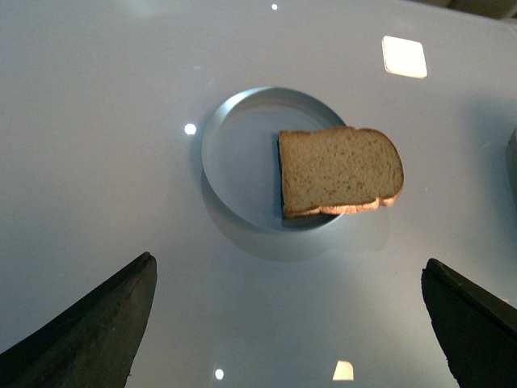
How far do the fingertips need to slide left or right to match up with the bread? right: 8.7 centimeters
left or right to line up w/ the plate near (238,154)? left
Determine if the end effector, advanced 13 centimeters along its pointing direction, would still be short of the bread. yep
Along the approach direction, how far is the plate past the fingertips? 29.6 centimeters
